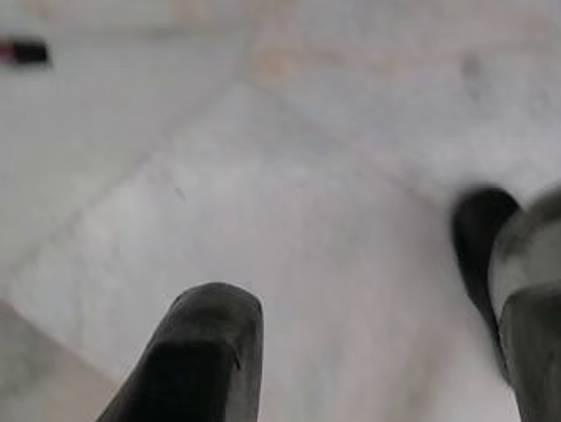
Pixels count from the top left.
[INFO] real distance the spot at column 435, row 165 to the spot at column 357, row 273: 0.123 m.
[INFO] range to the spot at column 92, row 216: 0.669 m.
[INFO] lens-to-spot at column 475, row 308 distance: 0.609 m.
